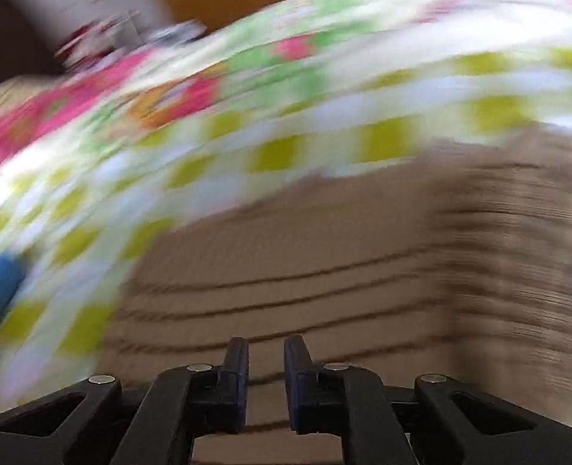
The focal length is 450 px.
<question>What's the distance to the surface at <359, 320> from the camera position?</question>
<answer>26.0 cm.</answer>
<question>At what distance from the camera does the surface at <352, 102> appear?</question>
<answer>47.3 cm.</answer>
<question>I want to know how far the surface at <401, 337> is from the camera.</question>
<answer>23.9 cm.</answer>
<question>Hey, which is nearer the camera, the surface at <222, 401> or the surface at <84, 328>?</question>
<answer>The surface at <222, 401>.</answer>
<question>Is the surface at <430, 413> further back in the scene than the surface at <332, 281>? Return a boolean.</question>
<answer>False</answer>
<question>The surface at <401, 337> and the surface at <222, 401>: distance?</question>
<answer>16.9 cm.</answer>
